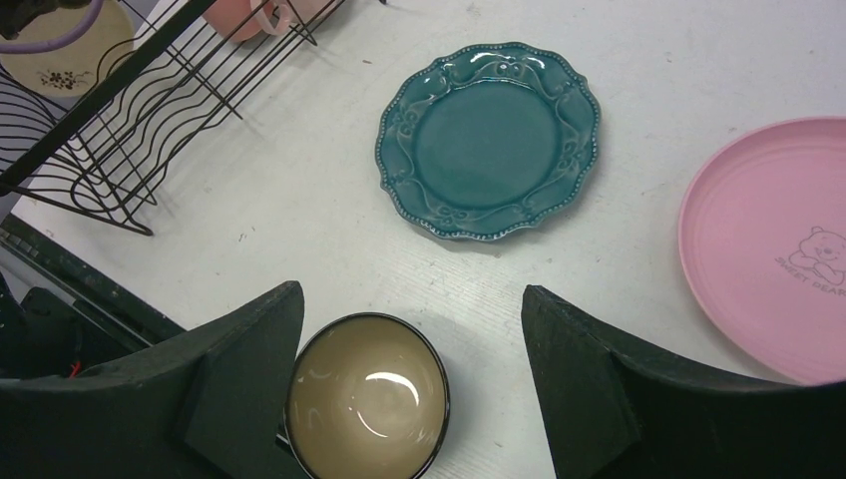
Lateral shift needed to align the end effector with the pink plate located at <762, 224>? Answer: 26.1 cm right
how much to nudge the hand left or right for the teal plate located at <489, 130> Answer: 6.9 cm right
How far must the jaws travel forward to reach the level of the teal plate located at <489, 130>? Answer: roughly 25.8 cm
What's the sideways correction so the jaws line up with the bowl located at <368, 391>? Answer: 3.9 cm left
